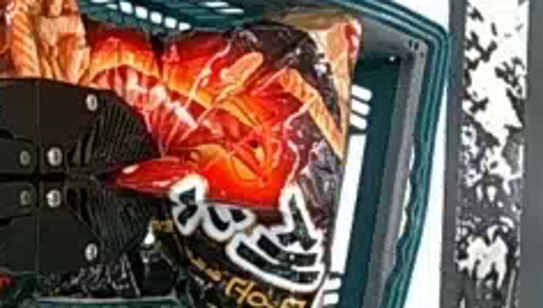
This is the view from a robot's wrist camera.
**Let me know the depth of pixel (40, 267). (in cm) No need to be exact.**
Roughly 17 cm.

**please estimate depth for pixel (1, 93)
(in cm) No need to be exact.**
Around 16 cm.

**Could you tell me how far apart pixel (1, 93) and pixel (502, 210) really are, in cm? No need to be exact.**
Around 196 cm, point to point.

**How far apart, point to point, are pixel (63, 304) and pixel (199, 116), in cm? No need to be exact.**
My estimate is 16 cm.

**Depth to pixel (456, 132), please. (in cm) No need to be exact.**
171 cm or so.

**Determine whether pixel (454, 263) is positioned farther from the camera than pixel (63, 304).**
Yep

